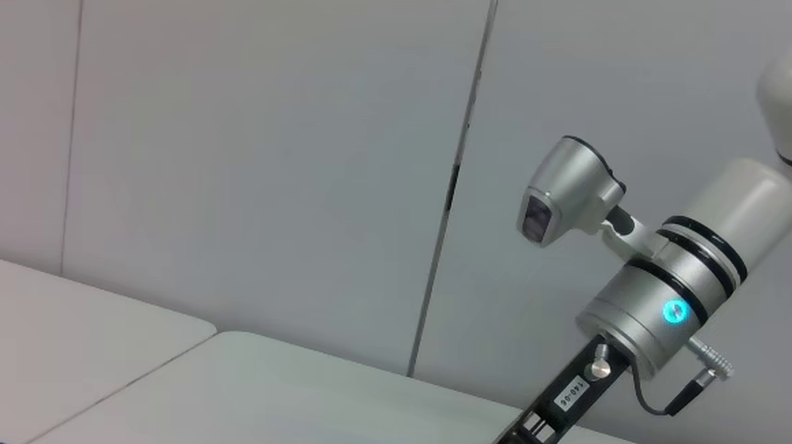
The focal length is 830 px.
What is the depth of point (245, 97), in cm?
78.2
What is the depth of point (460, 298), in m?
0.784
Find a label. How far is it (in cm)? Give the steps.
Location: (577, 385)
Opposite edges: (560, 406), (584, 379)
Apparent size = √((584 − 560)² + (406 − 379)²) = 36 px
True size ≈ 2.0 cm
Distance from the camera = focal length × true size ÷ apparent size = 830 × 2.0 ÷ 36 = 46.1 cm
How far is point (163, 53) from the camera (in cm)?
79.2
